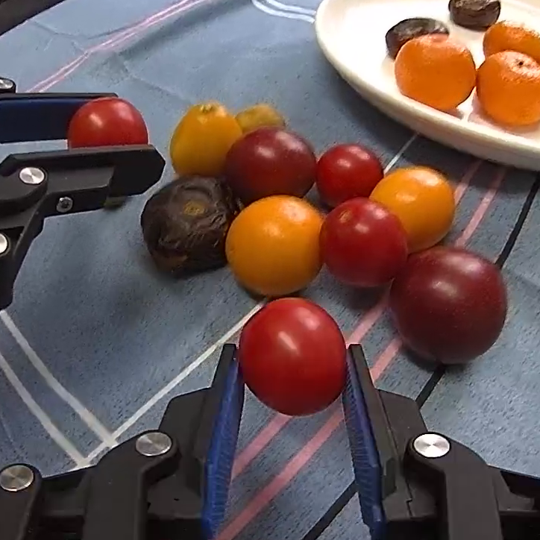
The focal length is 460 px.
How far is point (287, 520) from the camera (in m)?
0.13
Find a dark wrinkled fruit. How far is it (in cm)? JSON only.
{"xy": [190, 224], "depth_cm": 18.2}
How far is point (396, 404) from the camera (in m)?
0.09
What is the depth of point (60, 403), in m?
0.15
